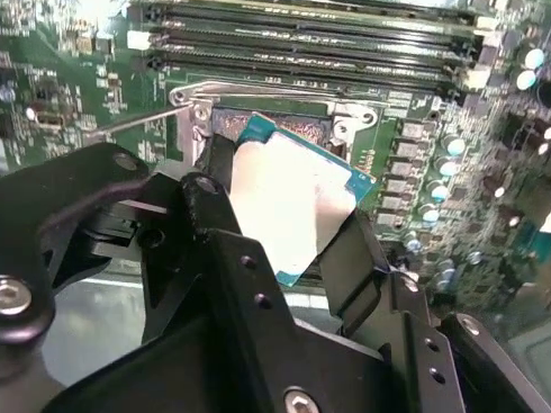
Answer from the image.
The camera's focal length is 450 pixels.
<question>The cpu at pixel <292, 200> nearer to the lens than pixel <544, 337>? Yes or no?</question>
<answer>Yes.</answer>
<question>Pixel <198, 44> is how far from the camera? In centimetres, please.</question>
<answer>20.6 cm.</answer>
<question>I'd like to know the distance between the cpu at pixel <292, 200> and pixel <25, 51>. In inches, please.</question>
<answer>6.4 in.</answer>
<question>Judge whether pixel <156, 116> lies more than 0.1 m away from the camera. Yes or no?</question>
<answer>Yes.</answer>
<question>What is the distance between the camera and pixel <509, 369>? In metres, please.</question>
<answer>0.103 m.</answer>
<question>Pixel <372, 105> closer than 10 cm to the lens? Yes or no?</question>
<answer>No.</answer>
